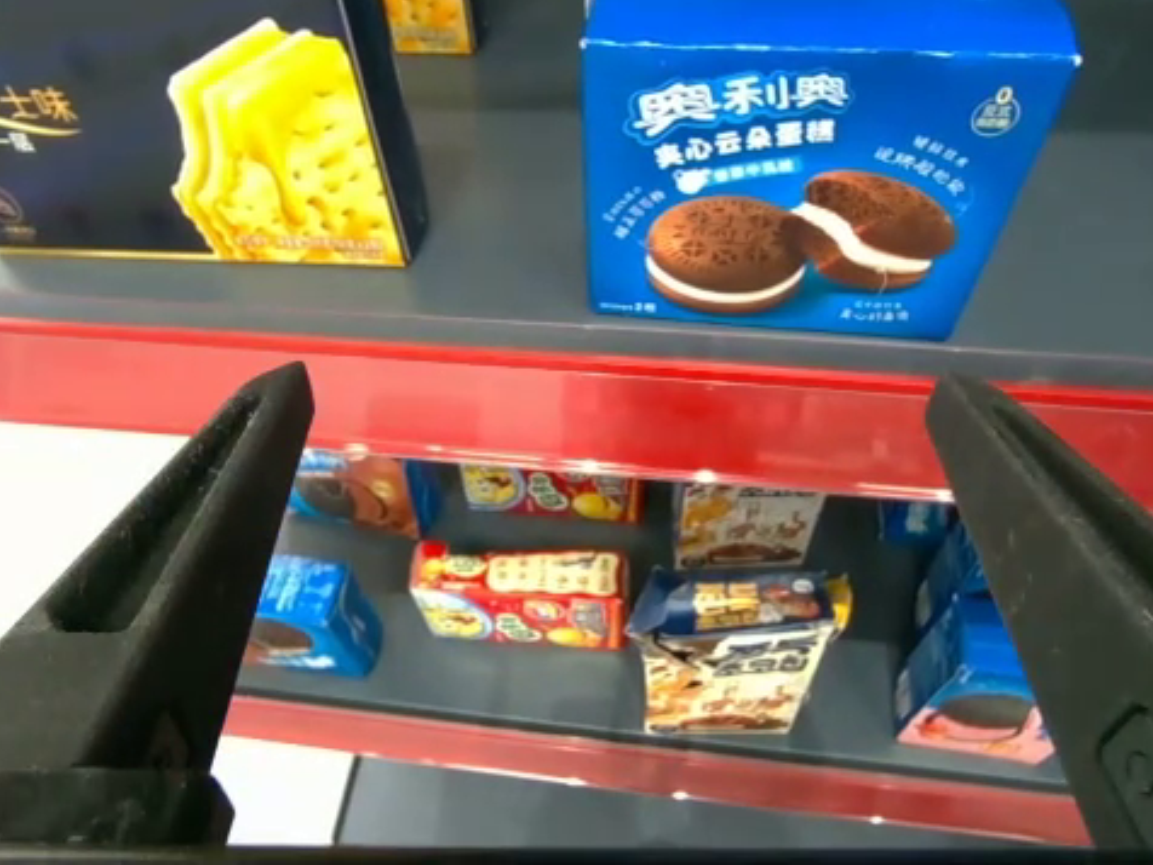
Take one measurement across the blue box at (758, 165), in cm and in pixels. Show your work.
Real size ≈ 11.9 cm
Endpoints: (587, 165), (1030, 165)
Size in pixels = 1030 - 587 = 443 px
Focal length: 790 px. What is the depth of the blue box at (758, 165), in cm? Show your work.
Distance from the camera = focal length × real size / size in pixels = 790 × 11.9 / 443 = 21.2 cm
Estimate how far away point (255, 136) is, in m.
0.250
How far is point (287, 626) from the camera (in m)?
0.562
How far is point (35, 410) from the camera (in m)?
0.301
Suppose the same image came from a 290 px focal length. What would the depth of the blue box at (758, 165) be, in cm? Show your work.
Distance from the camera = focal length × real size / size in pixels = 290 × 11.9 / 443 = 7.8 cm
